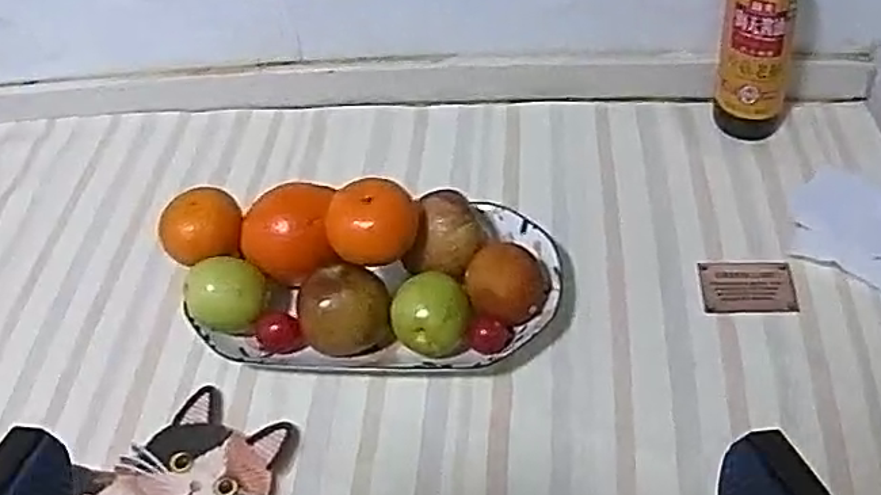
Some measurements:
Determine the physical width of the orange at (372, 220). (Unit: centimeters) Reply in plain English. The width across the orange at (372, 220) works out to 6 cm.
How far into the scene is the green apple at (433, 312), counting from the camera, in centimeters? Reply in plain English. In this image, the depth of the green apple at (433, 312) is roughly 54 cm.
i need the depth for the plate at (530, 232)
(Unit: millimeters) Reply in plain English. From the viewpoint of this photo, the plate at (530, 232) is 623 mm away.
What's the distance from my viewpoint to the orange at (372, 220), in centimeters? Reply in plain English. Seen from the camera, the orange at (372, 220) lies at a depth of 55 cm.
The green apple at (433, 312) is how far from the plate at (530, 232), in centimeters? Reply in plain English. The Euclidean distance from the plate at (530, 232) to the green apple at (433, 312) measures 12 cm.
